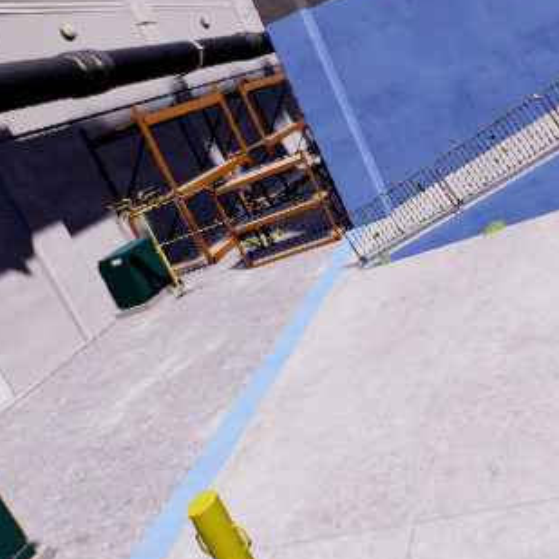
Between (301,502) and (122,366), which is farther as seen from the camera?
(122,366)

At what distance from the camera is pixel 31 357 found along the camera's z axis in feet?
46.4

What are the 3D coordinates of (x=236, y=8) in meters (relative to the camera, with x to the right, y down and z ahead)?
(-2.01, -12.74, 26.22)

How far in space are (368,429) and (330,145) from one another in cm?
813

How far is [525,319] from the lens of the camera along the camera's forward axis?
6.63 meters

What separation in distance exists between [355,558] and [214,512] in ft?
4.34

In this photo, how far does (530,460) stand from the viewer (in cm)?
480

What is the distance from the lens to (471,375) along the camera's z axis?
6.24 m

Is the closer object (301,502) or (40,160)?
(301,502)

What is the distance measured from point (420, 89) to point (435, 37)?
3.92ft

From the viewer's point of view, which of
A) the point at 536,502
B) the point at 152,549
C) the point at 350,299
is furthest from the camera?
the point at 350,299

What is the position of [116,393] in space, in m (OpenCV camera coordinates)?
(-2.65, 1.83, 11.20)

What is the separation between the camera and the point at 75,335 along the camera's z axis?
15.2m

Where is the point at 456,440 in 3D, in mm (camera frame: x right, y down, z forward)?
(1678, 1463, 5483)

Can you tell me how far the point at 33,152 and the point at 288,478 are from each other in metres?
12.0

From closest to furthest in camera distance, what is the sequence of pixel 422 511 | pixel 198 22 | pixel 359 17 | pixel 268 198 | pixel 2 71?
pixel 422 511 → pixel 359 17 → pixel 2 71 → pixel 268 198 → pixel 198 22

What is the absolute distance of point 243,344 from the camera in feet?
34.2

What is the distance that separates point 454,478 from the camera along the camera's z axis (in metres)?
5.10

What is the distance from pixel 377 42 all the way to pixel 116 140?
8.79m

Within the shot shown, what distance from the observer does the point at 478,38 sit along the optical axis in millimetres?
11214

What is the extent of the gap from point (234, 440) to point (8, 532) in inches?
91.9

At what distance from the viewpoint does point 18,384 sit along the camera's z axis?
13794 mm
